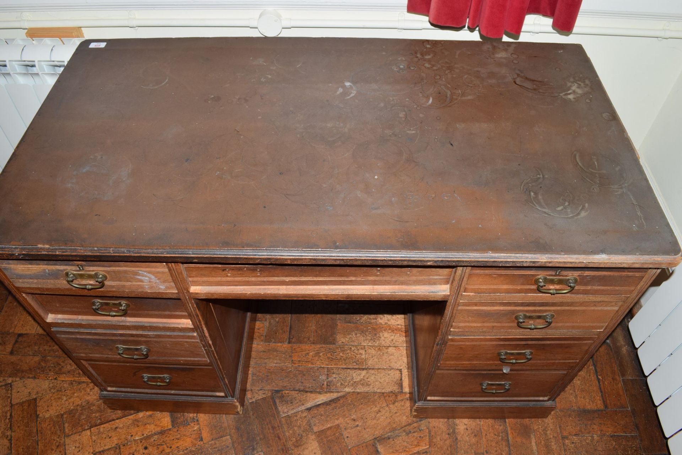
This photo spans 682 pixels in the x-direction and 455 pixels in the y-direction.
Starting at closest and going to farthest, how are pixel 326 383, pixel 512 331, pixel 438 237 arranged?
pixel 438 237
pixel 512 331
pixel 326 383

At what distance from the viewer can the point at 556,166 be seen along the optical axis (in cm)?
136

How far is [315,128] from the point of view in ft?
4.73

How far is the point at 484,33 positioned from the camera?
1614mm

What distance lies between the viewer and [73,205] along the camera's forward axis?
4.16 ft

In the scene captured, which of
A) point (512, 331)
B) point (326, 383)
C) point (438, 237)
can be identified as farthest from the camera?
point (326, 383)

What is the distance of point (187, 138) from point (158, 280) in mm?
380

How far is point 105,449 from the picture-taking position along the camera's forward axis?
181cm

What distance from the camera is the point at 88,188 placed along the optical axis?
4.27 ft

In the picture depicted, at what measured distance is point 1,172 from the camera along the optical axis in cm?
131

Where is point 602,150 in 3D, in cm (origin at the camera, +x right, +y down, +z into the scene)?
(67, -20, 139)

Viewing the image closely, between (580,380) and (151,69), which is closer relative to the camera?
(151,69)

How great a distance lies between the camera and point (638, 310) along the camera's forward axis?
2051mm

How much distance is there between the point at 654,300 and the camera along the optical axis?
6.11 feet

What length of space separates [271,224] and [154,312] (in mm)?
475

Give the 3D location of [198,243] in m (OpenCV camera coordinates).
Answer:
(-0.31, 0.04, 1.19)

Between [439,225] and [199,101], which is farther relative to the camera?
[199,101]

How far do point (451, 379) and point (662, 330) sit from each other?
0.75 meters

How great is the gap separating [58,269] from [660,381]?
1853 mm

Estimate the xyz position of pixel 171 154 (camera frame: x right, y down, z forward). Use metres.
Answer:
(-0.43, -0.18, 1.38)

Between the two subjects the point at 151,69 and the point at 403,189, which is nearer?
the point at 403,189

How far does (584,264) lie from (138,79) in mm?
1293

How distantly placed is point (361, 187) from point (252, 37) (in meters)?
0.72
